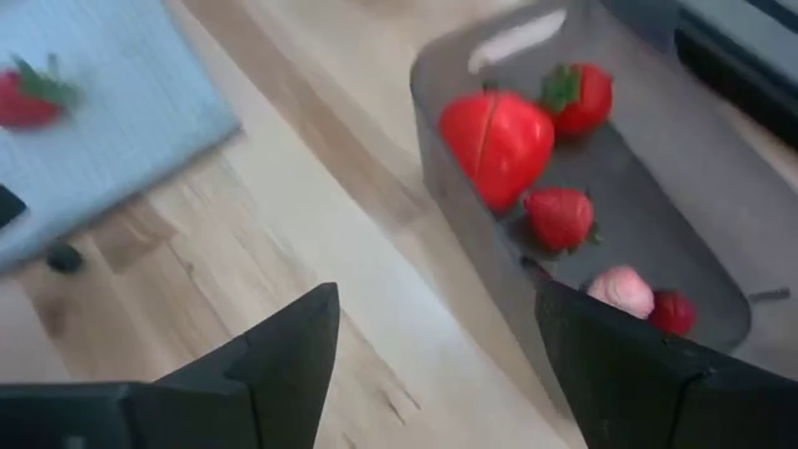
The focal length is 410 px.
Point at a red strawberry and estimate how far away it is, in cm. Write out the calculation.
Position in the image: (557, 206)
Endpoints: (552, 189), (572, 249)
Size in the image = sqrt((572 - 552)^2 + (249 - 189)^2) = 63 px
Physical size: about 3.4 cm
Distance = focal length * physical size / size in the image = 410 * 3.4 / 63 = 22.1 cm
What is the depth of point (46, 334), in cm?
21.7
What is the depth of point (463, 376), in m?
0.211
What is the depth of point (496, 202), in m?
0.206
